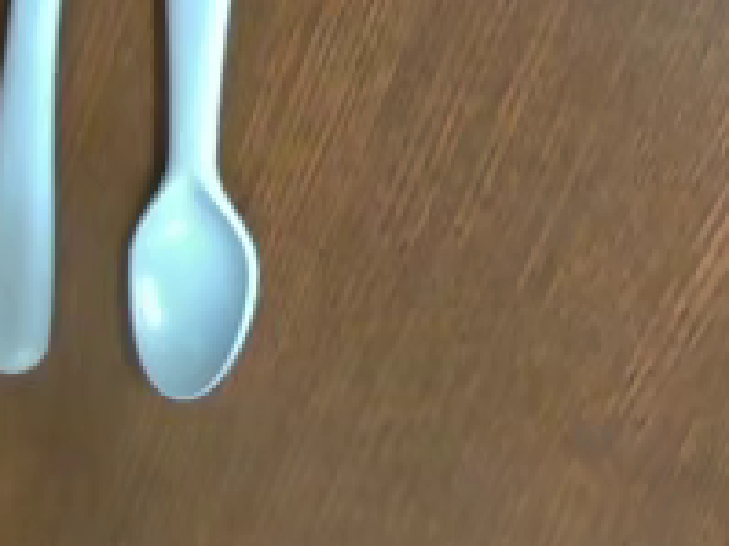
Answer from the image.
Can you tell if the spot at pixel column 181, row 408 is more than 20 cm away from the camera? yes
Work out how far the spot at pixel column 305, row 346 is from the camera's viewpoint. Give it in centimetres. 31
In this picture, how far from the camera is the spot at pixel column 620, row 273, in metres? 0.29
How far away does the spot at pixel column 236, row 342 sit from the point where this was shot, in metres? 0.31
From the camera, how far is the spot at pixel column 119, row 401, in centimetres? 32
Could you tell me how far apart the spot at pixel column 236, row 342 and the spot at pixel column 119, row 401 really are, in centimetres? 4
